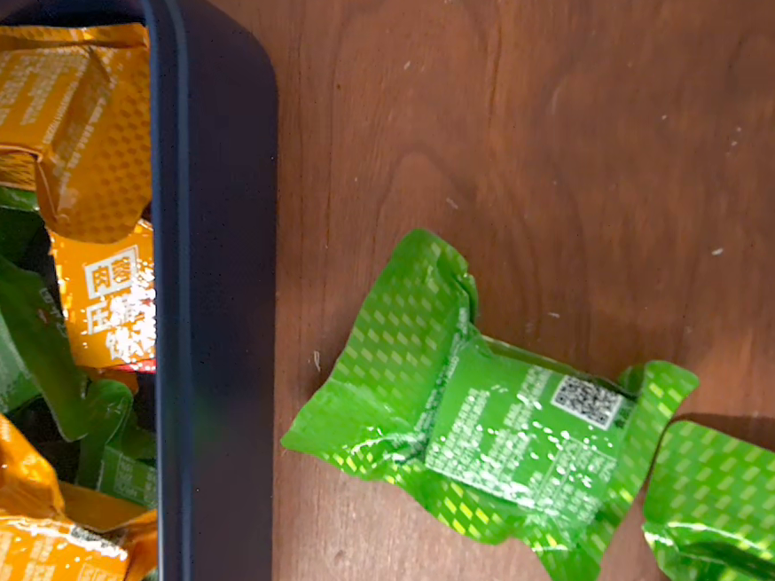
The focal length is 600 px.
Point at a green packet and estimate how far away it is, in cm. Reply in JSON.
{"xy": [516, 445], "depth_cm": 14.1}
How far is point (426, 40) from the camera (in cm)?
15.2
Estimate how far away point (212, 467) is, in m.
0.137
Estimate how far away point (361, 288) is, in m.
0.165
